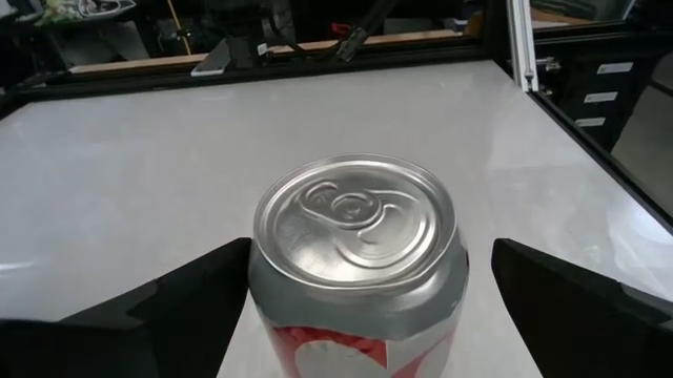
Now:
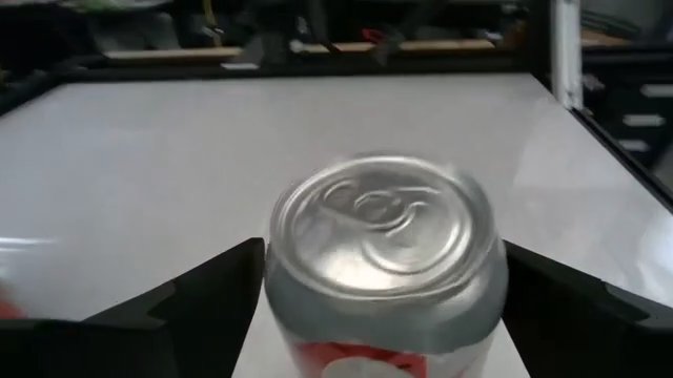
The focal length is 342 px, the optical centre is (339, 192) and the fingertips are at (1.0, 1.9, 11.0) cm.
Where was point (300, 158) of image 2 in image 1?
[273, 160]
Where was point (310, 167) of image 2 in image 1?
[284, 168]
